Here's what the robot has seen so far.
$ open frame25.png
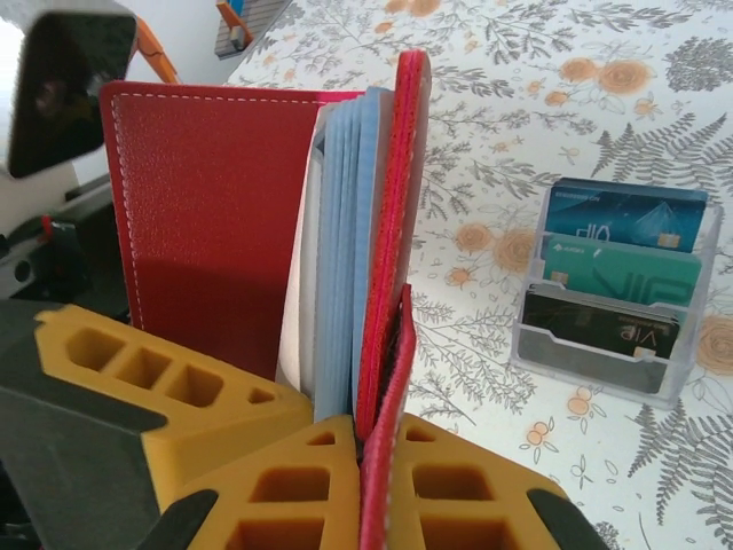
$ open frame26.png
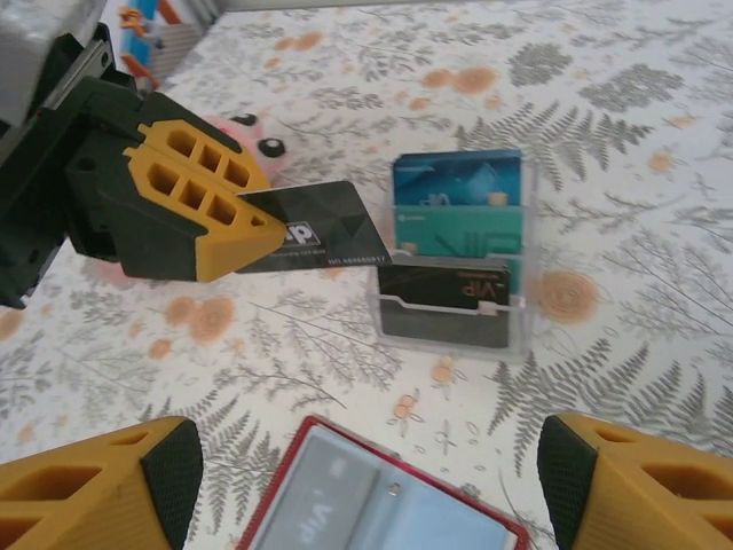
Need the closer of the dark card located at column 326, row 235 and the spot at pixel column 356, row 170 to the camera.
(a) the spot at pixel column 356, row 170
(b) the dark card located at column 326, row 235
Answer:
b
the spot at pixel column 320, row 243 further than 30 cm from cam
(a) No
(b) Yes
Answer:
a
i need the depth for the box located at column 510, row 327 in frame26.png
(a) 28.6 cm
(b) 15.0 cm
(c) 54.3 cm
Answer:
a
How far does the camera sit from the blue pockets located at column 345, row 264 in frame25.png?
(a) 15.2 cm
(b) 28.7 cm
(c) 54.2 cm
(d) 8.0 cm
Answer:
d
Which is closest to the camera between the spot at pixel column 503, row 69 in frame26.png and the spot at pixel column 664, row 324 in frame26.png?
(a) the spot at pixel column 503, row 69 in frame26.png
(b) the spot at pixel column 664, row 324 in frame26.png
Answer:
b
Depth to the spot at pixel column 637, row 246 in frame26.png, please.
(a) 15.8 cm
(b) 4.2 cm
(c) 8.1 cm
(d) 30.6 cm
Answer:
d
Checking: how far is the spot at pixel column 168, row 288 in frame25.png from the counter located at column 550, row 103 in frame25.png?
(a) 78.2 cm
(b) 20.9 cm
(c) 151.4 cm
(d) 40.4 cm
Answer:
d
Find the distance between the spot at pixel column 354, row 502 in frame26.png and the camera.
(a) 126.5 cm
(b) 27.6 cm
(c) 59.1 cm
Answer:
b
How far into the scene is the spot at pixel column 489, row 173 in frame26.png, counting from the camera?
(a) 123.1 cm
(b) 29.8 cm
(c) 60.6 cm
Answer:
b
